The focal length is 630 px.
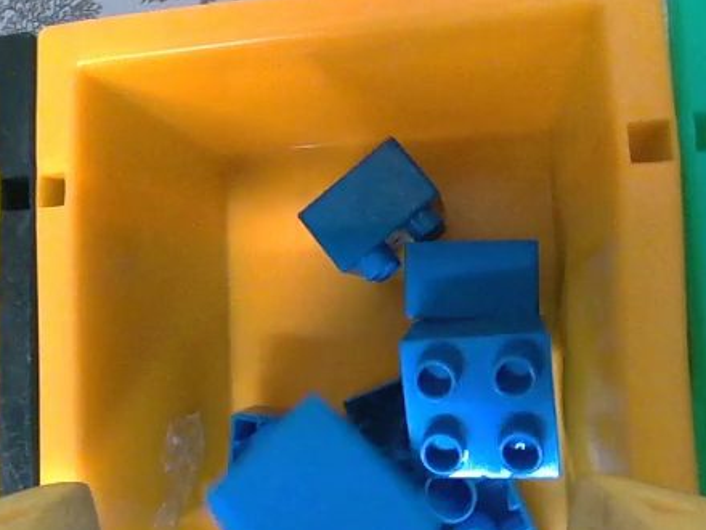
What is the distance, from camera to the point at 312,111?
15.2 cm

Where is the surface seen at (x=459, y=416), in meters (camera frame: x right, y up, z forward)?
(0.023, -0.033, 0.136)

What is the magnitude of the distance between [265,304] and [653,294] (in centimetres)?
11.7

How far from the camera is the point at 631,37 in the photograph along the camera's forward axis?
0.345ft

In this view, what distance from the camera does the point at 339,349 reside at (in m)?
0.187

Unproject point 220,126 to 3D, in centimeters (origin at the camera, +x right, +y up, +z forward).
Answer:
(-3.4, 3.6, 16.0)

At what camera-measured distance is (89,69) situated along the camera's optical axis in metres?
0.124

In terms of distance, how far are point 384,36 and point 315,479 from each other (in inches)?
3.29

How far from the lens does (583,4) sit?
0.352 ft

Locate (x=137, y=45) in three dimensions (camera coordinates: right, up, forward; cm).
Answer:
(-4.3, 4.3, 12.2)

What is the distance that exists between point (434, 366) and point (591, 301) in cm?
3.5

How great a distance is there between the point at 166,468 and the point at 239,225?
3.02 inches

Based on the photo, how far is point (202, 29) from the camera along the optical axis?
0.120 m

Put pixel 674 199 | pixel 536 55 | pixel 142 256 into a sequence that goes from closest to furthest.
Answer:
1. pixel 674 199
2. pixel 536 55
3. pixel 142 256

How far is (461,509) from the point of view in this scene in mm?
157

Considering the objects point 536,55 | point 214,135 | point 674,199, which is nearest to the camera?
point 674,199

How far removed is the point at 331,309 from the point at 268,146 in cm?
5.1

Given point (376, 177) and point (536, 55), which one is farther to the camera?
point (376, 177)

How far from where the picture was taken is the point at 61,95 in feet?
0.407

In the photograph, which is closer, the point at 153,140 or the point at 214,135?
the point at 153,140

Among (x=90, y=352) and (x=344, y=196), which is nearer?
(x=90, y=352)

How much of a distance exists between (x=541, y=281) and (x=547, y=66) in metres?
0.067

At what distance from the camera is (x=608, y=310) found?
0.111 m
